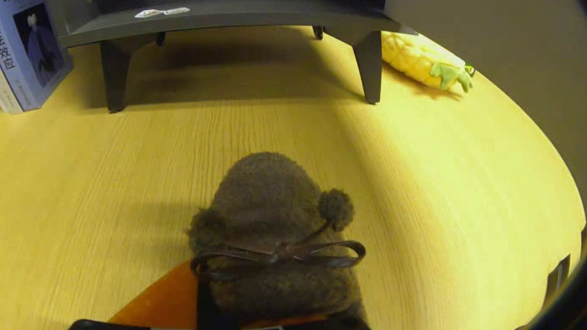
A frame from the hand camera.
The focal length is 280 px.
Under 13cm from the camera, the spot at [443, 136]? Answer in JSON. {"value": false}
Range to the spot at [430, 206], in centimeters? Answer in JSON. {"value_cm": 23.8}
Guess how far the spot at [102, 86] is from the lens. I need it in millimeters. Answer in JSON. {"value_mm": 325}
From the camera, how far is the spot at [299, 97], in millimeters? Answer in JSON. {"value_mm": 337}
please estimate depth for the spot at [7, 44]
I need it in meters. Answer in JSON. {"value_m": 0.178}
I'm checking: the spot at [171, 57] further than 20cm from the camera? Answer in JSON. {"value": true}
